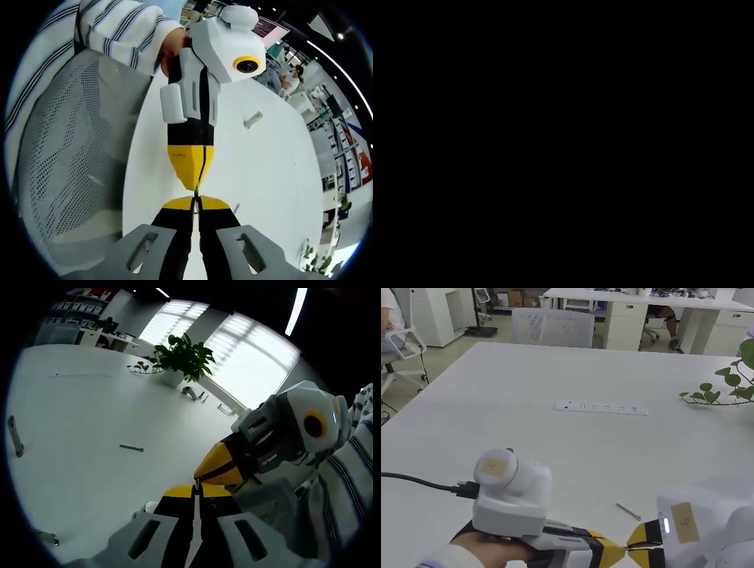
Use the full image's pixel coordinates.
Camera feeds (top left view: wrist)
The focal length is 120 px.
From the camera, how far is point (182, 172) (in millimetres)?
108

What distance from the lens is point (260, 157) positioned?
0.32m

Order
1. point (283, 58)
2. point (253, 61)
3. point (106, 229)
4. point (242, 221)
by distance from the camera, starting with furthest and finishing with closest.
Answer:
1. point (283, 58)
2. point (242, 221)
3. point (106, 229)
4. point (253, 61)

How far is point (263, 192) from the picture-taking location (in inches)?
10.62

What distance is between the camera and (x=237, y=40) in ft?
0.23

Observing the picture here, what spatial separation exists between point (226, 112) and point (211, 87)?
0.23 m

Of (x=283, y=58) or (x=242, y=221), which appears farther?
(x=283, y=58)

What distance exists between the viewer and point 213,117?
5.34 inches

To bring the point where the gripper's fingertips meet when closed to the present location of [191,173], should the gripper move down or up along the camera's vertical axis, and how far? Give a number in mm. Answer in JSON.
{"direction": "up", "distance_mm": 35}

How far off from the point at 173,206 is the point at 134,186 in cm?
13.5

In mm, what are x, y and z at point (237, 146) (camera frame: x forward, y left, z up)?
(301, -112, -13)

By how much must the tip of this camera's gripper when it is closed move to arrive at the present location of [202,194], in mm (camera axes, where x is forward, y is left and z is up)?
(93, -14, -38)

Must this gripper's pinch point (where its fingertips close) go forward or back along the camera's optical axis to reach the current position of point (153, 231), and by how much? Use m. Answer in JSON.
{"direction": "back", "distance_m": 0.075}

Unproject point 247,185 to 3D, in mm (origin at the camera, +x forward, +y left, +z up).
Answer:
(261, -130, -104)

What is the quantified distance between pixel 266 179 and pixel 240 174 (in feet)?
0.33

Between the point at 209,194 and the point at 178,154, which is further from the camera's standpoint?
the point at 209,194

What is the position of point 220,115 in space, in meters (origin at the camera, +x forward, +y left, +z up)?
(0.329, -0.076, 0.072)

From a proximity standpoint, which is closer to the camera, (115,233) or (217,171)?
(115,233)

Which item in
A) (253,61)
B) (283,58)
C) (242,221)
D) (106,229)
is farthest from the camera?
(283,58)

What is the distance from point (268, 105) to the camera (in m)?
0.49

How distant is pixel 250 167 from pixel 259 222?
0.505ft

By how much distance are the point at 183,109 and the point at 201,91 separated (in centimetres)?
4.8

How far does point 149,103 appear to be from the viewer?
10.52 inches

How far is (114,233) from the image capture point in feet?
0.45

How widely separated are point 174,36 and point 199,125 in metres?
0.10

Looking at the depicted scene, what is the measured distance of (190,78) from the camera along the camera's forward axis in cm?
9.3

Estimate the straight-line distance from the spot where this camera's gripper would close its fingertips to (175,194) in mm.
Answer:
90
